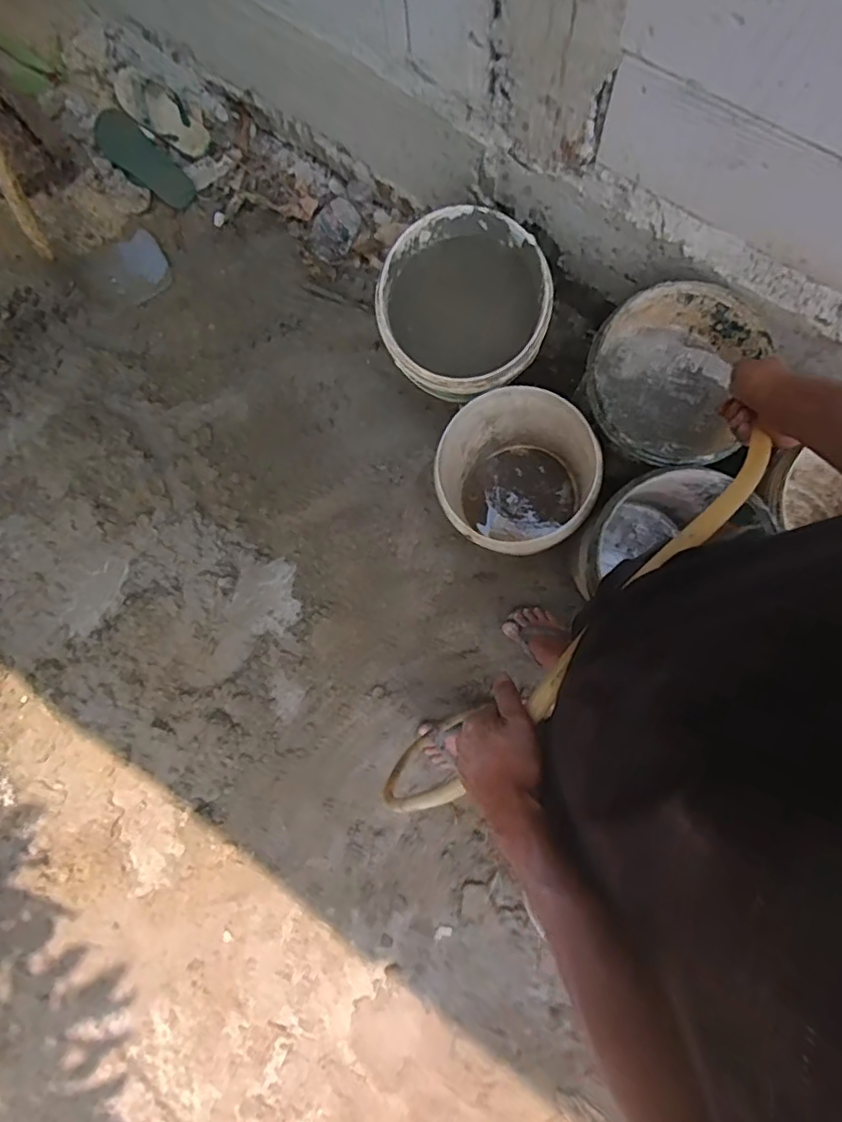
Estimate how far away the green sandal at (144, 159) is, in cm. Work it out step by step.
Edges: (97, 117), (188, 206)
True size ≈ 30.9 cm
Apparent size = sqrt((188 - 97)^2 + (206 - 117)^2) = 127 px
Focal length ≈ 600 px
Distance = focal length * true size / apparent size = 600 * 30.9 / 127 = 146.0 cm
